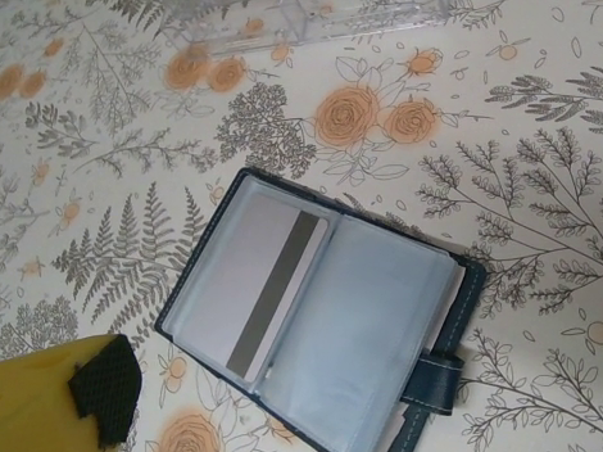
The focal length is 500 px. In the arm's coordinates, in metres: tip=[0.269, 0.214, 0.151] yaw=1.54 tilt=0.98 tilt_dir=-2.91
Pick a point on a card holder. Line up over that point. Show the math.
Card holder: pixel (318, 308)
Going straight down, the gripper lands at: (503, 395)
Error right in the picture ≈ -0.079 m
Error up in the picture ≈ 0.041 m
Picture right, in the arm's axes = (cos(yaw), sin(yaw)) = (cos(1.54), sin(1.54)) = (0.031, 1.000)
Picture up, in the arm's axes = (-sin(yaw), cos(yaw)) = (-1.000, 0.031)
Move = error right · picture right + error up · picture up = -0.079 · (0.031, 1.000) + 0.041 · (-1.000, 0.031) = (-0.043, -0.078) m
Goal = tip + move = (0.269, 0.214) + (-0.043, -0.078) = (0.226, 0.136) m
Length of the move = √((-0.043)² + (-0.078)²) = 0.089 m
Lined up before moving (within 0.02 m)? 0.089 ≥ 0.02, so no
